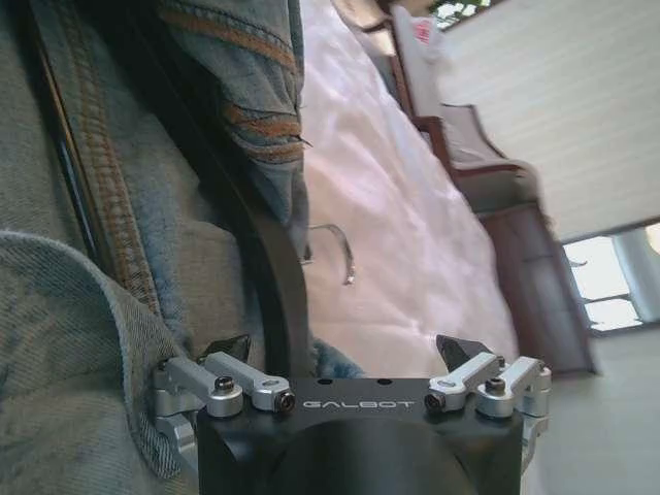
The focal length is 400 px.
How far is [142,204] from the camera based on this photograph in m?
0.201

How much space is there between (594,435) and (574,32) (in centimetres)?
312.7

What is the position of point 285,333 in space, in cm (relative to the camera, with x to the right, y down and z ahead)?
(-2.5, 5.2, 25.2)

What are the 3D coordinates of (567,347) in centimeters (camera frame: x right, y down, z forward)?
(148.2, 59.1, 244.9)

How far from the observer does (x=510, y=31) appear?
359.9 cm

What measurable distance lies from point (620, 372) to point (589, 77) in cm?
225.7

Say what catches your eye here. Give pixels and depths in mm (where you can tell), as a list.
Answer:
- black clothes hanger (270, 270)
- silver hook (348, 256): 389 mm

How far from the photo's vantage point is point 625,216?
285.3cm

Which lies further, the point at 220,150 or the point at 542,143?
the point at 542,143

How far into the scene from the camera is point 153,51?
215mm

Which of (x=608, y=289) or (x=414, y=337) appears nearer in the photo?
(x=414, y=337)

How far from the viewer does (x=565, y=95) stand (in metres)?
3.245

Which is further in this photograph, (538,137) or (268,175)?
(538,137)

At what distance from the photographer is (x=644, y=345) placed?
2.649m

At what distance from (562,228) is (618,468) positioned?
164.3 centimetres

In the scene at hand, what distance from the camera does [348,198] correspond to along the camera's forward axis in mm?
419

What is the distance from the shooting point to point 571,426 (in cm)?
273.0

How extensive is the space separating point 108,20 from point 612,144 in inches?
143.93
